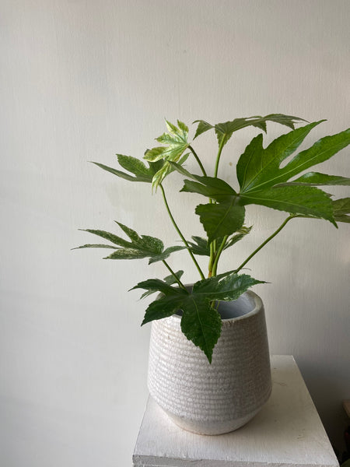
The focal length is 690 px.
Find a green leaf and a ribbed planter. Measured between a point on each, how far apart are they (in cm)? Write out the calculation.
Green leaf: at (244, 123), depth ~ 89.6 cm
Ribbed planter: at (216, 380), depth ~ 90.9 cm
Difference across the image ~ 34.0 cm
Depth difference = 90.9 - 89.6 = 1.3 cm
Straight-line distance = sqrt(difference across the image**2 + depth difference**2) = sqrt(34.0**2 + 1.3**2) = 34.0 cm
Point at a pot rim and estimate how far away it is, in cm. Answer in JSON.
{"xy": [239, 317], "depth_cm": 92.0}
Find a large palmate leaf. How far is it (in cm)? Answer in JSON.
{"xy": [196, 306], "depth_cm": 83.9}
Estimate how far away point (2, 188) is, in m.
1.165
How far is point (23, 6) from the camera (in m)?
1.091
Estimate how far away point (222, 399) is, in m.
0.910
